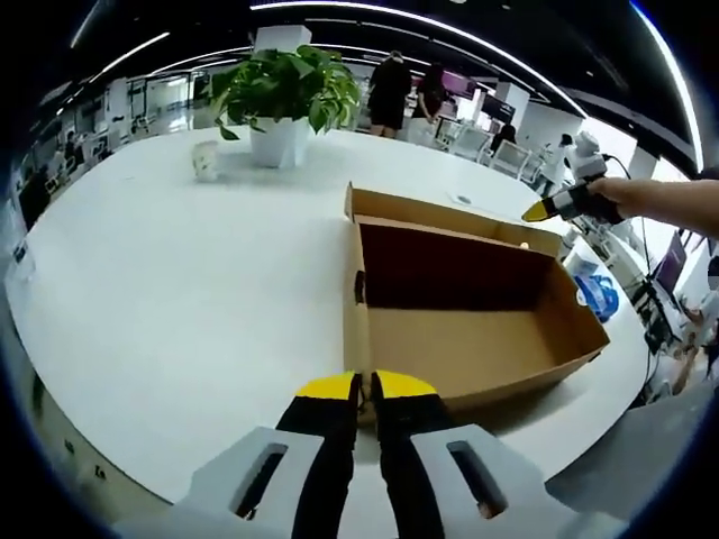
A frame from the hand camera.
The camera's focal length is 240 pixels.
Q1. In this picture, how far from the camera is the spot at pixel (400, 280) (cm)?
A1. 25.1 cm.

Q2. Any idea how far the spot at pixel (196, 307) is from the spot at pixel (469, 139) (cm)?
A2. It's about 288.1 cm.

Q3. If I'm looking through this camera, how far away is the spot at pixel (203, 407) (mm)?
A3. About 140 mm from the camera.

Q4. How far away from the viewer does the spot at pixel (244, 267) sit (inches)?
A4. Around 10.4 in.

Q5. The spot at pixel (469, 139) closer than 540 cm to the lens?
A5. Yes.

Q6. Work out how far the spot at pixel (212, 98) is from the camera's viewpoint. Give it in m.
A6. Looks like 0.295 m.

